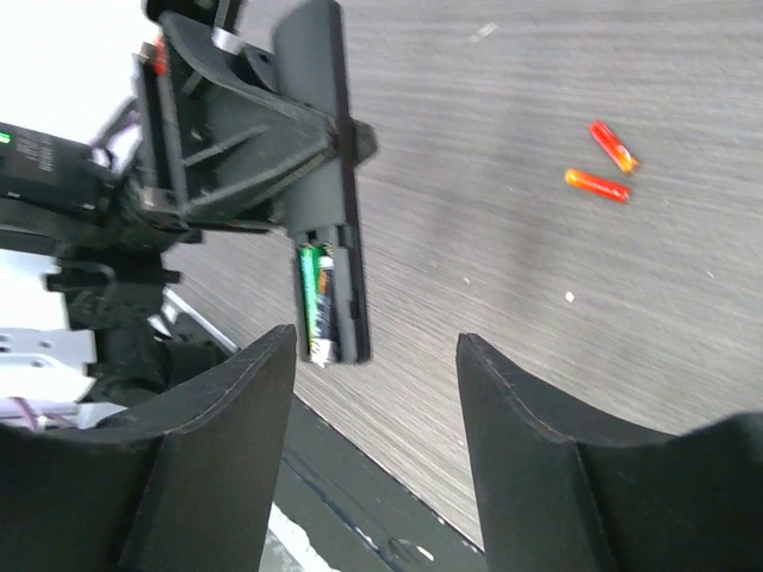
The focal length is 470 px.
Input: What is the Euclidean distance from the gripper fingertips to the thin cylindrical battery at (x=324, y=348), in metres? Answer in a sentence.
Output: The thin cylindrical battery at (x=324, y=348) lies roughly 0.040 metres from the fingertips.
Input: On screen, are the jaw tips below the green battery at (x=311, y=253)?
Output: Yes.
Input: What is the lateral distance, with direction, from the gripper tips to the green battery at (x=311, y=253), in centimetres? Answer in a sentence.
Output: Laterally, the green battery at (x=311, y=253) lies away from the gripper tips by 2.7 centimetres left.
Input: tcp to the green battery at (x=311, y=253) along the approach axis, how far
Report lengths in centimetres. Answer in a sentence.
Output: Looking down the gripper's axis, the fingertips are behind the green battery at (x=311, y=253) by 5.1 centimetres.
